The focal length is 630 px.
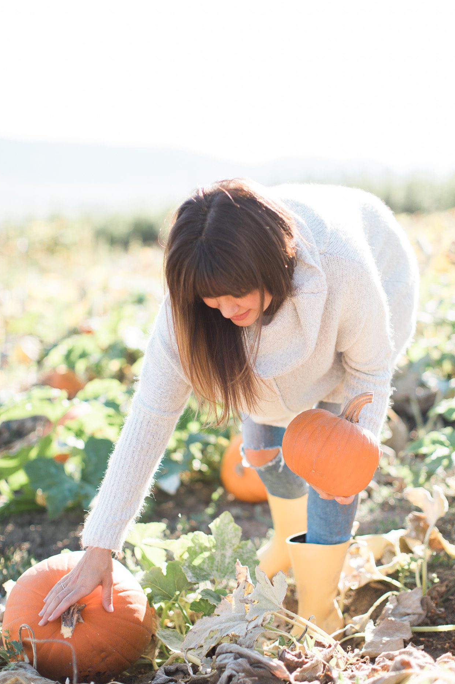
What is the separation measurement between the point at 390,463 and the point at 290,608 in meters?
1.02

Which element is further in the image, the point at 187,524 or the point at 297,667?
the point at 187,524

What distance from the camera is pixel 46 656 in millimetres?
1522

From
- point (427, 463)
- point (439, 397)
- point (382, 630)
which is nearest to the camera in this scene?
point (382, 630)

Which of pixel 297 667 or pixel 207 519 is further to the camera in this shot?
pixel 207 519

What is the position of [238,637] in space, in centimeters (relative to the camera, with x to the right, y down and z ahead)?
(2, 65, 139)

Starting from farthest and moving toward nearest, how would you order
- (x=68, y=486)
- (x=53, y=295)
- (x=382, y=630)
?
(x=53, y=295) > (x=68, y=486) > (x=382, y=630)

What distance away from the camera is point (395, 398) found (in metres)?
3.35

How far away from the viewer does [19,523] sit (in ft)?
9.19

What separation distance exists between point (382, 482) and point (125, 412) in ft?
4.05

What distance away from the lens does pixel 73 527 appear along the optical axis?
2.73 metres

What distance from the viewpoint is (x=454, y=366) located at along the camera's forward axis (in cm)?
334

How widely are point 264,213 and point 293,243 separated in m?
0.11

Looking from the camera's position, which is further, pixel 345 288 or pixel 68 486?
pixel 68 486

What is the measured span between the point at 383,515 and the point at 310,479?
1052 millimetres

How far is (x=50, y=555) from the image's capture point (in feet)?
8.15

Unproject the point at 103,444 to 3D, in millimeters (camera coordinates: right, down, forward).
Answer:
(-524, 433, 2686)

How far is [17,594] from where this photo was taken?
1.61 meters

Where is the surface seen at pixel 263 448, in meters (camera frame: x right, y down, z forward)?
(0.12, 0.34, 2.03)

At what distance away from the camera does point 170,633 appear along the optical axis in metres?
1.57

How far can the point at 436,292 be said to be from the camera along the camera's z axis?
13.5 feet

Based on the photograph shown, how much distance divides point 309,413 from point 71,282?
593 centimetres

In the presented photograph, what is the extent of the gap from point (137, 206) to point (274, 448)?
13636 mm
